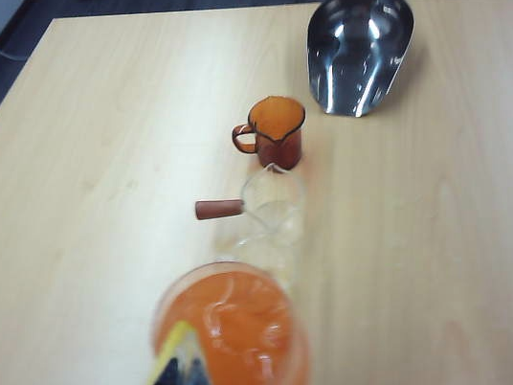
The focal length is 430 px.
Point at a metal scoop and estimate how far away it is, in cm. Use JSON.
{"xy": [360, 30], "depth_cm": 54.7}
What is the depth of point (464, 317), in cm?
36.9
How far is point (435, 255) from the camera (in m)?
0.403
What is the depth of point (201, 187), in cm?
49.2
